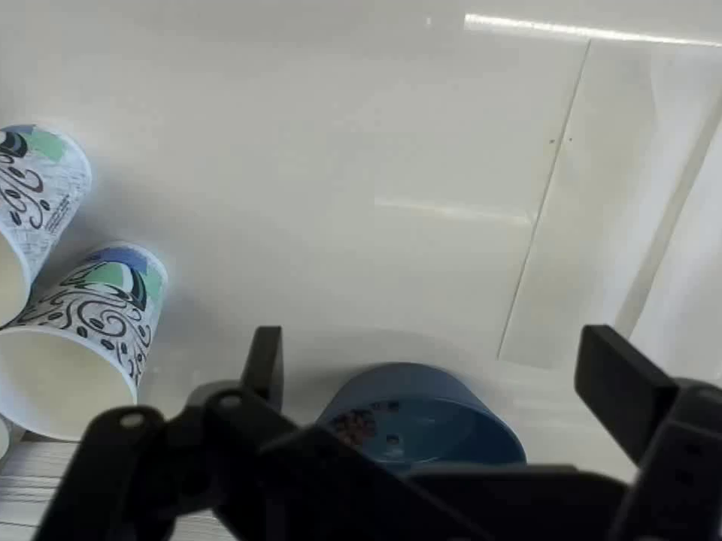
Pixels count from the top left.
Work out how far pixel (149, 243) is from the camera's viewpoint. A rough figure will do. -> Roughly 38 cm
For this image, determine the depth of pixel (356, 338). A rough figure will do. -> Roughly 44 cm
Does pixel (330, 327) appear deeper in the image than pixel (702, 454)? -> Yes
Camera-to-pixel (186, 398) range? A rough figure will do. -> Roughly 47 cm
